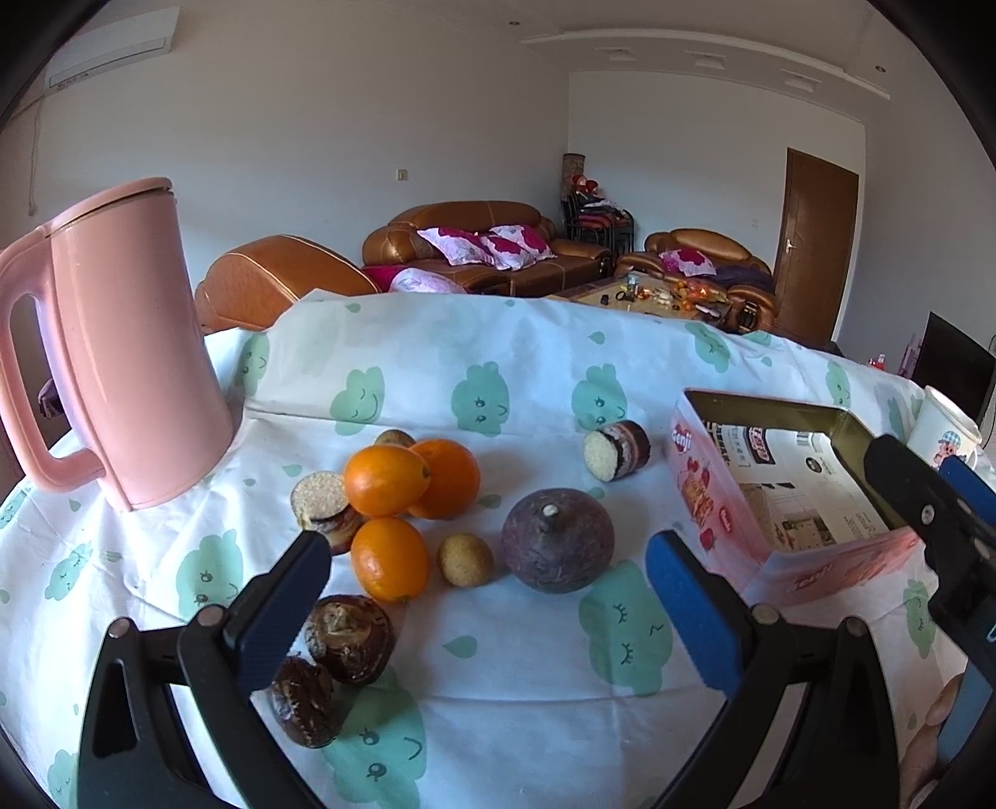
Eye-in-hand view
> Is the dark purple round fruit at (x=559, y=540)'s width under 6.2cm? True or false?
True
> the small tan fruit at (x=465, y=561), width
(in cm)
I'd estimate 2.4cm.
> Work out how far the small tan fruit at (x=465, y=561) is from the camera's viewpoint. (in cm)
The depth is 15.8cm.
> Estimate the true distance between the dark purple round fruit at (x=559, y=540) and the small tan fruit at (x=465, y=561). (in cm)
Somewhere around 4.2cm.
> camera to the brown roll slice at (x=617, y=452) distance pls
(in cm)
About 21.0cm.
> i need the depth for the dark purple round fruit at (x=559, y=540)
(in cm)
That's 14.4cm.
